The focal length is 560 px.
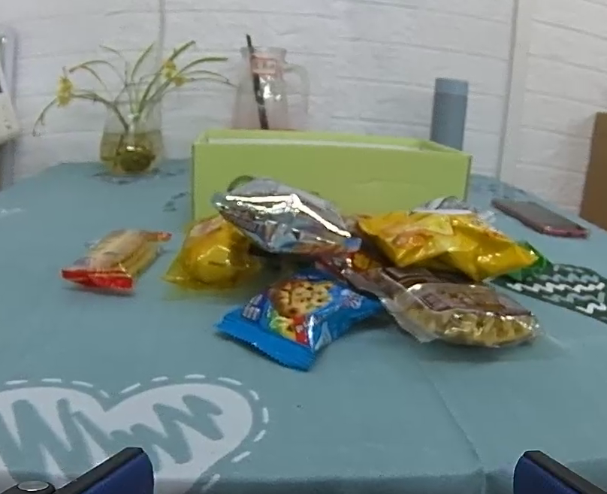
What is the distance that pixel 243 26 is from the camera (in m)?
0.971

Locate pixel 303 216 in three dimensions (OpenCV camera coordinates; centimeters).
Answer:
(0.0, -2.0, 36.3)

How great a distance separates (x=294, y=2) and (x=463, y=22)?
0.320 m

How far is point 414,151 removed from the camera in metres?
0.550

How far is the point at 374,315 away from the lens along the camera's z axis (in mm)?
378

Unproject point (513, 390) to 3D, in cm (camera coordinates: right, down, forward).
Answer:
(11.7, 7.8, 29.2)

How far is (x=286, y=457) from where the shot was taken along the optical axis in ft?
0.753

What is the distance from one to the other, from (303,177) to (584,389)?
0.336 metres

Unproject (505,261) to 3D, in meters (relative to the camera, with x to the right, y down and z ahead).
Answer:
(0.138, 0.008, 0.368)

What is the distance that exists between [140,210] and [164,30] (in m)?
0.487

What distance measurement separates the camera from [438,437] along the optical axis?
0.811 feet

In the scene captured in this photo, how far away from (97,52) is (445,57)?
25.56 inches

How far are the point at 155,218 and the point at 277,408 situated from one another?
39.0cm

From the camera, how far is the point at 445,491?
219 millimetres

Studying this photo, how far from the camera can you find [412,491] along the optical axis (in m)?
0.218

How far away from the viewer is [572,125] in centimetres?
106.9

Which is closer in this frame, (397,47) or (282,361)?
(282,361)

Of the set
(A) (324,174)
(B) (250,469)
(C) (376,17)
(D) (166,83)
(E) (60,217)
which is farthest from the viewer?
(C) (376,17)

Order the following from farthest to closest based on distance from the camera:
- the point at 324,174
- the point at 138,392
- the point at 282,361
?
1. the point at 324,174
2. the point at 282,361
3. the point at 138,392

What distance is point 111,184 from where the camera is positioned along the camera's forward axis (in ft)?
2.579

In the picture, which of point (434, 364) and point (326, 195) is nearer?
point (434, 364)

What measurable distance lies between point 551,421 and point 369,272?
155mm

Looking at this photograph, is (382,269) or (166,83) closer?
(382,269)
